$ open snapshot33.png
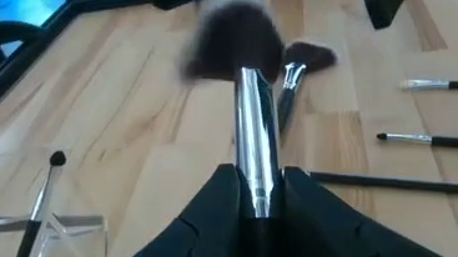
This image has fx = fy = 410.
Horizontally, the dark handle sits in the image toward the right.
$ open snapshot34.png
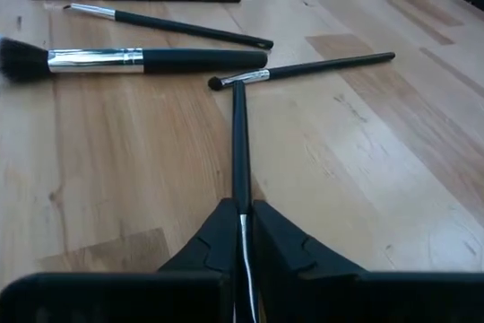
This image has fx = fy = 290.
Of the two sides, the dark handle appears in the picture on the left.
